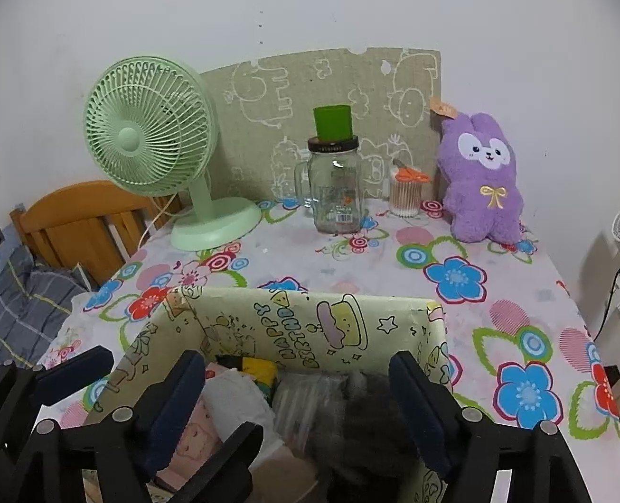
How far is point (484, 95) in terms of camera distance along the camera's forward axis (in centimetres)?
39.0

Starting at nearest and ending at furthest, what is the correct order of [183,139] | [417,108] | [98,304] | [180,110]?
[180,110], [183,139], [98,304], [417,108]

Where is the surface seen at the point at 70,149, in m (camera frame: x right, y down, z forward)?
(-0.661, -0.310, 0.578)

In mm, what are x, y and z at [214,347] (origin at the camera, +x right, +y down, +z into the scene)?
(-83, 83, 236)

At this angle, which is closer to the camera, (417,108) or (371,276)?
(371,276)

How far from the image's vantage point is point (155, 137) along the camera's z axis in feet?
1.03

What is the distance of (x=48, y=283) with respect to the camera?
67.9 cm

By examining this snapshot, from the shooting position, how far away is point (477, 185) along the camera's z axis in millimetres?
365

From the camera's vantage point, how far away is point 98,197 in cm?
62.4

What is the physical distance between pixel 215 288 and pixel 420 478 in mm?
180

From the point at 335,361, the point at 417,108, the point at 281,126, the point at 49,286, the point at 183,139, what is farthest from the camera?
the point at 49,286

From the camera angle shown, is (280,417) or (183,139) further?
(183,139)

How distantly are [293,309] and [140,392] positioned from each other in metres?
0.12

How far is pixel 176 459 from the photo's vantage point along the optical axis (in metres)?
0.13

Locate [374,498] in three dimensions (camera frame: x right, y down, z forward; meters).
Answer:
(0.038, 0.135, 0.117)

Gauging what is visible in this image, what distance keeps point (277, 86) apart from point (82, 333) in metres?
0.51

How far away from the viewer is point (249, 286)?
0.36 meters

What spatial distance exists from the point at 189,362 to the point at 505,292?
345mm

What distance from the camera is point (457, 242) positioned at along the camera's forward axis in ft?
1.29

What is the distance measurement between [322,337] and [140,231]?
666 millimetres

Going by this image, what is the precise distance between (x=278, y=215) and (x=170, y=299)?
335 millimetres

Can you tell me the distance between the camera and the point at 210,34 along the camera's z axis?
41.1cm

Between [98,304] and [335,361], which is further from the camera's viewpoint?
[98,304]
